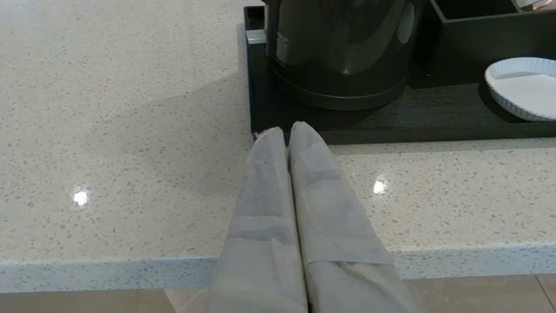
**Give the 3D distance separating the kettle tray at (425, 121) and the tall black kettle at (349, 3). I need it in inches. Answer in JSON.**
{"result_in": 5.4}

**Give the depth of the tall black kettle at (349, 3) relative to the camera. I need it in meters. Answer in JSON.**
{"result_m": 0.347}

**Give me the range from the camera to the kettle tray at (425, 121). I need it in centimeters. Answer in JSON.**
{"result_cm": 42.1}

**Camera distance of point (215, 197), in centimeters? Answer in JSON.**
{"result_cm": 36.1}

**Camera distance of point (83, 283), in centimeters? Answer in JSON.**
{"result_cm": 32.3}

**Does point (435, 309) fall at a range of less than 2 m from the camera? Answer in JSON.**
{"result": true}

